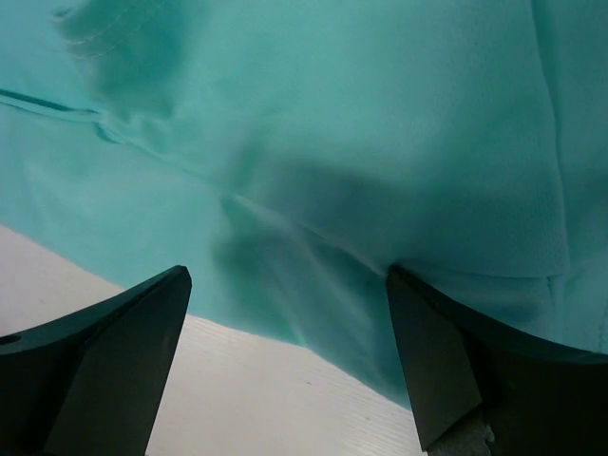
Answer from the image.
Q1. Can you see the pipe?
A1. No.

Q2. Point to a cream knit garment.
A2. I can't tell, because I don't see any cream knit garment.

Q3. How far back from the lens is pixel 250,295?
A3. 19.6 cm or so.

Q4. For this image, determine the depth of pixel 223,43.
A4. Approximately 13.5 cm.

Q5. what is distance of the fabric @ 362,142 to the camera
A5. Depth: 13.0 cm.

